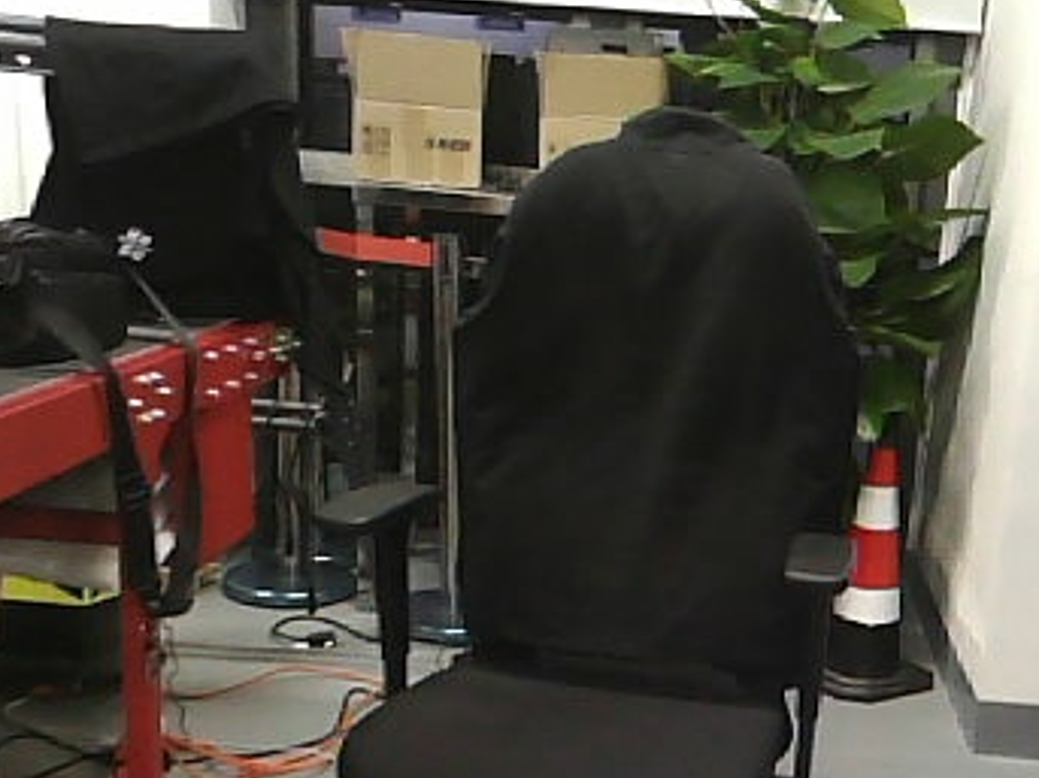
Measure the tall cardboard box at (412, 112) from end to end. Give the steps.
True size ≈ 28.0 cm
Opposite edges: (409, 184), (417, 35)
Apparent size = √((417 − 409)² + (184 − 35)²) = 149 px
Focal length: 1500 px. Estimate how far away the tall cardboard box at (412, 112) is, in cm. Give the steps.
Distance from the camera = focal length × true size / apparent size = 1500 × 28.0 / 149 = 281.9 cm
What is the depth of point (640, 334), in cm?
200.8
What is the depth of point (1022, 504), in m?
2.651
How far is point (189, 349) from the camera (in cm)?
209.3
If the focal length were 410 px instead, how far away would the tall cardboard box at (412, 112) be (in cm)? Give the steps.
Distance from the camera = focal length × true size / apparent size = 410 × 28.0 / 149 = 77.0 cm
